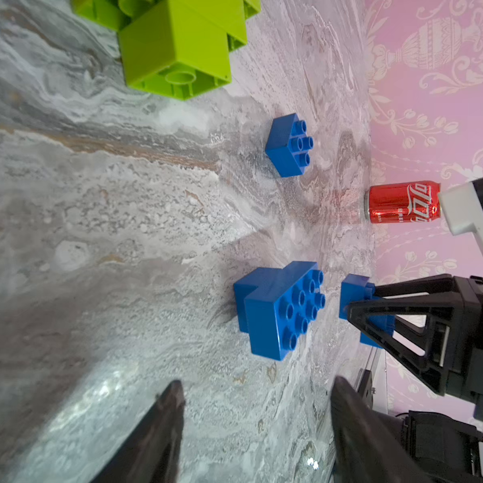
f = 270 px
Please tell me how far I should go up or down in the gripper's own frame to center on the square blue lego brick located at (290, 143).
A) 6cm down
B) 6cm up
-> B
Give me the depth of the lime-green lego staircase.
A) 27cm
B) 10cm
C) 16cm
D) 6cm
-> B
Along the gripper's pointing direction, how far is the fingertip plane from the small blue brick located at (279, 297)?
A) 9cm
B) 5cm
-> B
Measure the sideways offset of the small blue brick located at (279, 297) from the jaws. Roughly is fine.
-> 1cm right
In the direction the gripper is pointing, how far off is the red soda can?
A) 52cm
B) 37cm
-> B
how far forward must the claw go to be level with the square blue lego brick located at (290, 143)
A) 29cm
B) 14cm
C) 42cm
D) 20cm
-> B
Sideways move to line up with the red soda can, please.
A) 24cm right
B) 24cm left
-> A
